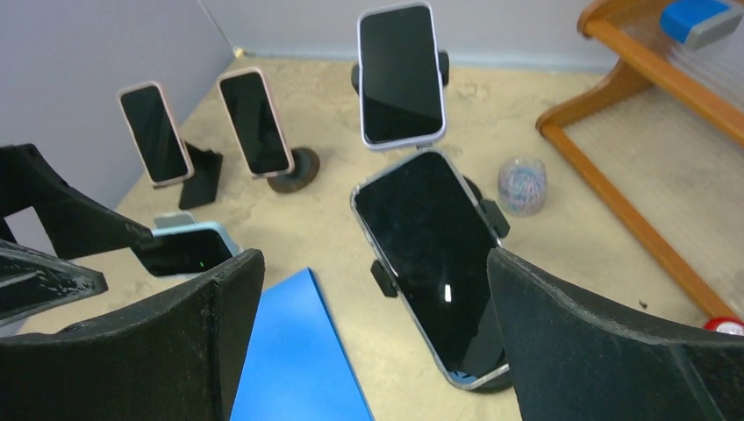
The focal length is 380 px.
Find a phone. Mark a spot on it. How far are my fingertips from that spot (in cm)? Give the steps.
Where the fingertips would meet: pixel (375, 255), depth ≈ 15.0 cm
Phone: pixel (401, 91), depth ≈ 34.4 cm
Forward = object depth − fingertip depth = 34.4 − 15.0 = 19.4 cm
Right of the fingertips ≈ 2.2 cm
Down from the fingertips ≈ -12.8 cm
Distance = √(forward² + right² + down²) = √(19.4² + 2.2² + (-12.8)²) = 23.3 cm
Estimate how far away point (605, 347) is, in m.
0.073
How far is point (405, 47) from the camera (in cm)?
35.6
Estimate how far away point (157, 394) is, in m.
0.078
